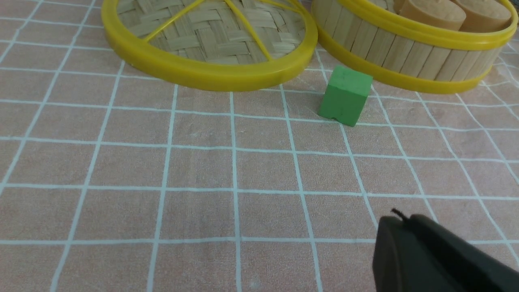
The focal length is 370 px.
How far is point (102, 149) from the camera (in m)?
0.26
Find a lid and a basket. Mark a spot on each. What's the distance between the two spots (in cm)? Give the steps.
Lid: pixel (206, 49), depth ≈ 36.1 cm
Basket: pixel (410, 49), depth ≈ 34.7 cm
Gap across the image ≈ 19.4 cm
Depth gap = 36.1 − 34.7 = 1.4 cm
Distance = √(gap across the image² + depth gap²) = √(19.4² + 1.4²) = 19.5 cm
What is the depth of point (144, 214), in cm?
23.1
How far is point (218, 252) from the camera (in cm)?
22.1
